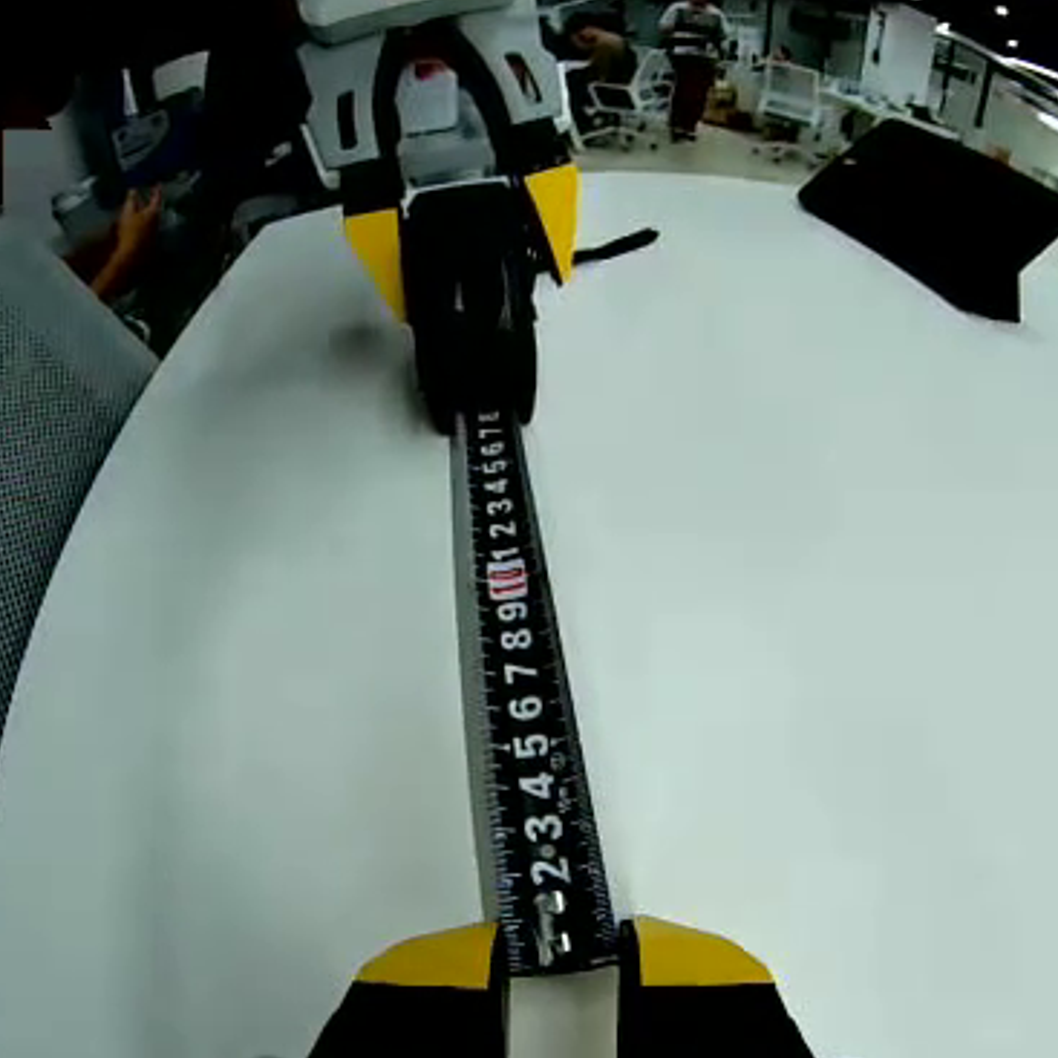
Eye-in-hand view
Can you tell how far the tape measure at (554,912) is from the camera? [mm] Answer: 117 mm
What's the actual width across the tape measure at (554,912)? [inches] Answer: 1.0 in
